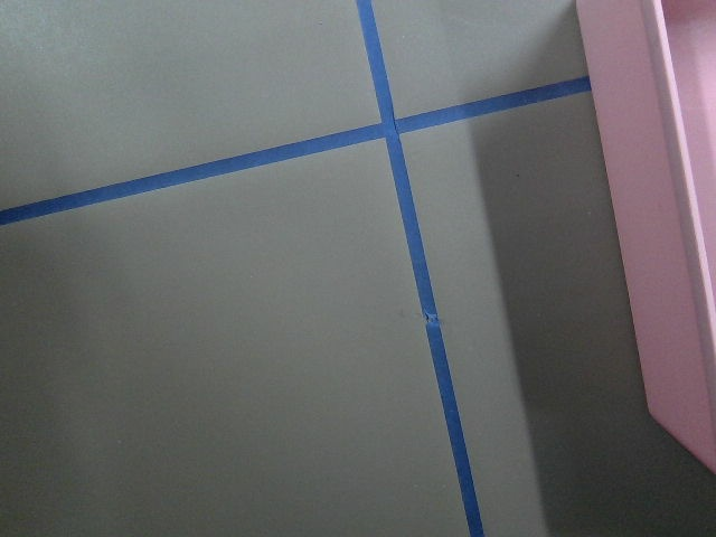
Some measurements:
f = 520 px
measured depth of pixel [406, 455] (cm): 37.2
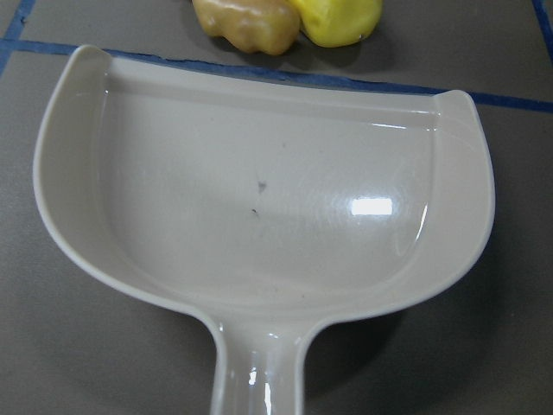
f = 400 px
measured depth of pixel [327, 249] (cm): 22.3
